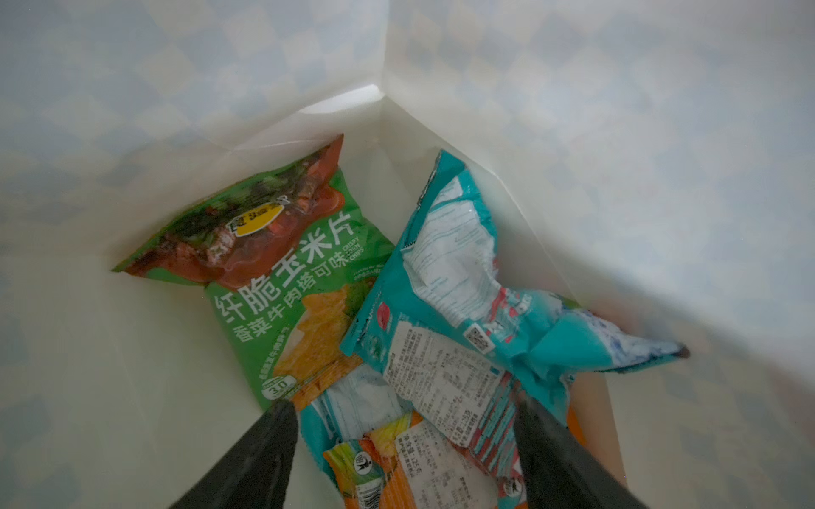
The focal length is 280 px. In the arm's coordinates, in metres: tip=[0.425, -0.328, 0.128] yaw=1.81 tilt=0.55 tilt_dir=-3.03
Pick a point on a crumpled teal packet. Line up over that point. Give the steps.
Crumpled teal packet: pixel (463, 281)
Spot straight below the gripper: (396, 361)
Error right in the picture: about 0.030 m
Error up in the picture: about 0.041 m
Picture right, in the arm's axes = (cos(yaw), sin(yaw)) = (cos(1.81), sin(1.81)) = (-0.237, 0.972)
Picture up, in the arm's axes = (-sin(yaw), cos(yaw)) = (-0.972, -0.237)
Move = error right * picture right + error up * picture up = 0.030 * (-0.237, 0.972) + 0.041 * (-0.972, -0.237) = (-0.047, 0.019) m
Target = tip + move = (0.425, -0.328) + (-0.047, 0.019) = (0.378, -0.309) m
Distance to move = sqrt((-0.047)^2 + 0.019^2) = 0.051 m
Lined up before the move (within 0.02 m)? 0.051 >= 0.02, so no
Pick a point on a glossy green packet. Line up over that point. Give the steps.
Glossy green packet: pixel (281, 281)
Spot straight below the gripper: (396, 361)
Error right in the picture: about -0.062 m
Error up in the picture: about 0.042 m
Picture right, in the arm's axes = (cos(yaw), sin(yaw)) = (cos(1.81), sin(1.81)) = (-0.237, 0.972)
Picture up, in the arm's axes = (-sin(yaw), cos(yaw)) = (-0.972, -0.237)
Move = error right * picture right + error up * picture up = -0.062 * (-0.237, 0.972) + 0.042 * (-0.972, -0.237) = (-0.026, -0.070) m
Target = tip + move = (0.425, -0.328) + (-0.026, -0.070) = (0.399, -0.398) m
Distance to move = sqrt((-0.026)^2 + (-0.070)^2) = 0.075 m
Lined up before the move (within 0.02 m)? 0.075 >= 0.02, so no
